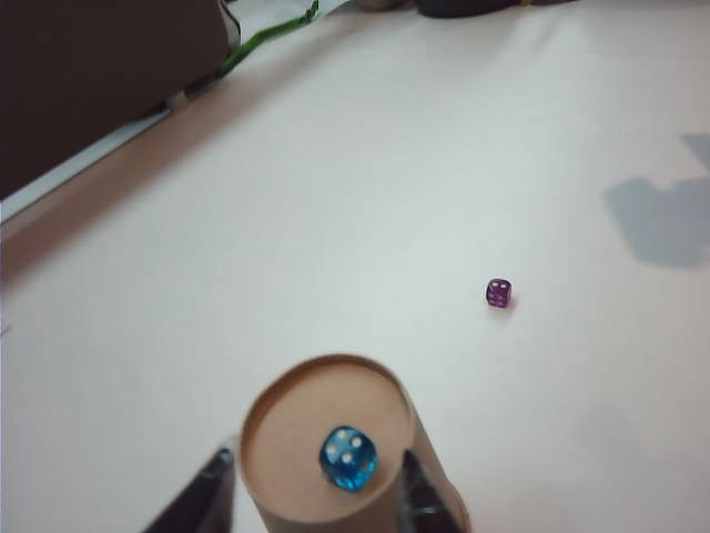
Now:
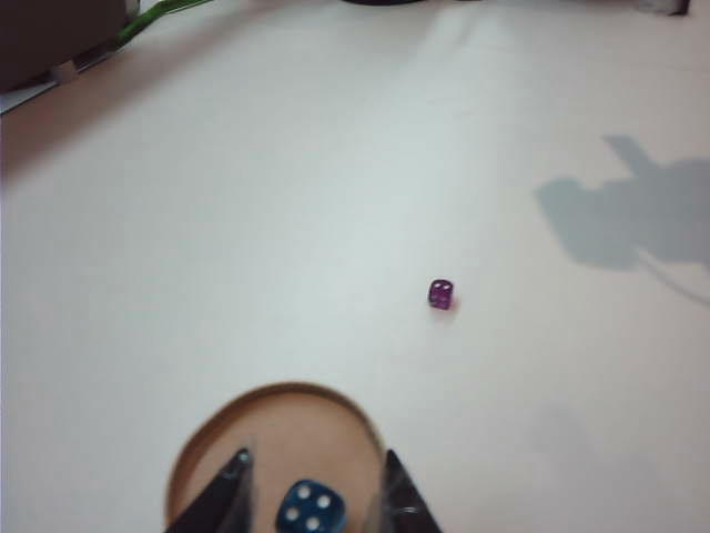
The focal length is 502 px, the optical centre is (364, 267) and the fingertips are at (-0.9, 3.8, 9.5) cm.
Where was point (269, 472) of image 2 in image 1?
[318, 424]
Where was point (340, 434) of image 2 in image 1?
[378, 397]
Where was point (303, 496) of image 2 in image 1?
[340, 437]
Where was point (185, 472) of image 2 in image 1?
[255, 421]
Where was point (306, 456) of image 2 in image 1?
[349, 413]
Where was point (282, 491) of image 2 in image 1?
[326, 435]
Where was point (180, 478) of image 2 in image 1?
[251, 426]
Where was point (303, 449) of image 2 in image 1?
[346, 404]
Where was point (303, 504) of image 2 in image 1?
[340, 443]
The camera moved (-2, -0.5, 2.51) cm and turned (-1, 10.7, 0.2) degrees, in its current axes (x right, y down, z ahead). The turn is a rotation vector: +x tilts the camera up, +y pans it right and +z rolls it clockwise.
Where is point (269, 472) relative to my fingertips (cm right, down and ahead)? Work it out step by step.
Match in image 1: (318, 424)
Lens distortion: small
Without the rotation = (318, 424) rotated by (1, -10.7, -0.2) degrees = (222, 420)
Shift in y = 420 - 472 = -52 px
Pixels from centre = 420 - 267 = 153 px
Depth = (focal length × move down - pixels from centre × move ahead) / shift = (502 × (-0.5) - 153 × 2.51) / (-52) = (-251 - 384.03) / (-52) = -635.03 / (-52) = 12.2 cm
Right of the camera = (x - centre x) × depth / focal length = (269 - 364) × 12.2 / 502 = -2.3 cm
Down from the camera = (y - centre y) × depth / focal length = (472 - 267) × 12.2 / 502 = 5.0 cm
Offset = (right, down, depth) - fingertips = (-2.3, 5.0, 12.2) - (-0.9, 3.8, 9.5) = (-1.4, 1.2, 2.7) cm
Between the fingers? no
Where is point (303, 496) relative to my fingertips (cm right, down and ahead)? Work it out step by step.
Match in image 1: (340, 437)
Lens distortion: small
Without the rotation = (340, 437) rotated by (1, -10.7, -0.2) degrees = (245, 432)
Shift in y = 432 - 496 = -64 px
Pixels from centre = 432 - 267 = 165 px
Depth = (focal length × move down - pixels from centre × move ahead) / shift = (502 × (-0.5) - 165 × 2.51) / (-64) = (-251 - 414.15) / (-64) = -665.15 / (-64) = 10.4 cm
Right of the camera = (x - centre x) × depth / focal length = (303 - 364) × 10.4 / 502 = -1.3 cm
Down from the camera = (y - centre y) × depth / focal length = (496 - 267) × 10.4 / 502 = 4.7 cm
Offset = (right, down, depth) - fingertips = (-1.3, 4.7, 10.4) - (-0.9, 3.8, 9.5) = (-0.4, 0.9, 0.9) cm
Between the fingers? maybe
